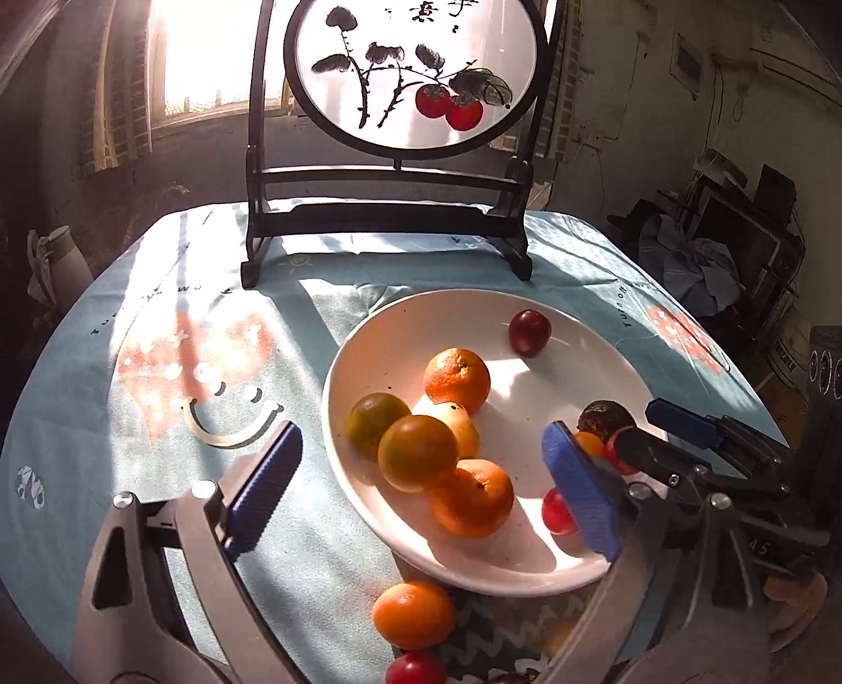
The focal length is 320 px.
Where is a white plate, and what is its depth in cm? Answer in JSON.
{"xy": [387, 354], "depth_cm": 24.8}
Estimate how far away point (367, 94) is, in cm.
29.3
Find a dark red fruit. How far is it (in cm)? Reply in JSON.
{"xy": [530, 329], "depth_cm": 26.8}
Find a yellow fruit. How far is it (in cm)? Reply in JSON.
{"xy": [419, 450], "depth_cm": 14.0}
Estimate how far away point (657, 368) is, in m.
0.288
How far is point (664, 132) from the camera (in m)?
0.891
